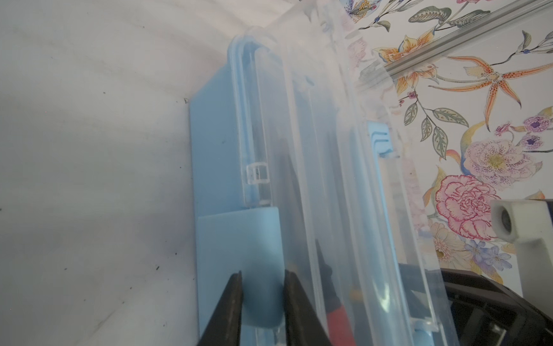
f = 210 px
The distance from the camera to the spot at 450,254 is 24.0 in.
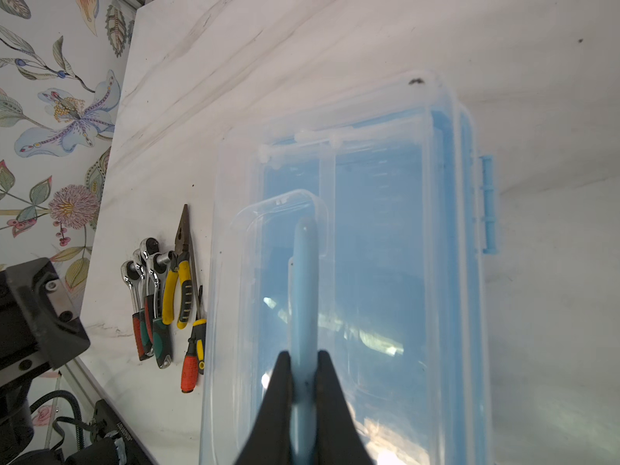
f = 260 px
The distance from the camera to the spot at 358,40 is 10.2 in.
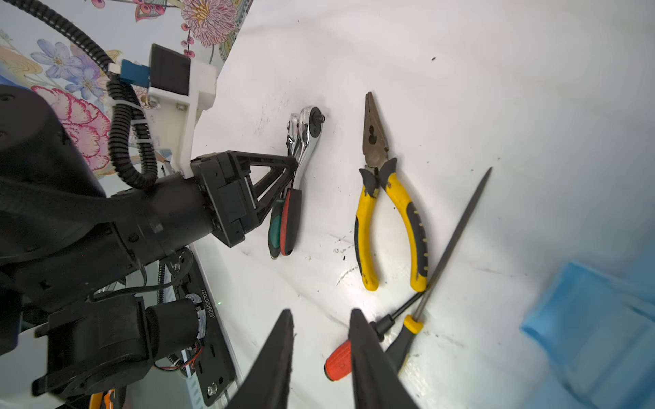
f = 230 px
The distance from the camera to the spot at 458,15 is 7.2 in.
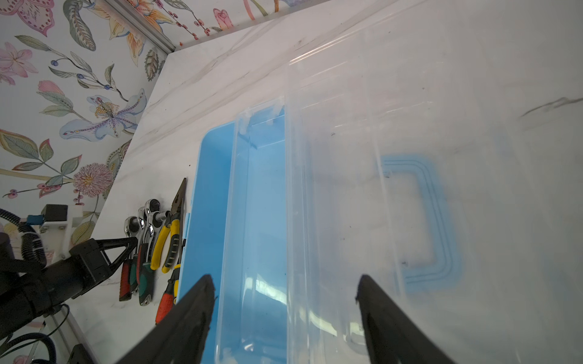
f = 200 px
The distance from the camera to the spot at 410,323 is 2.6 in.
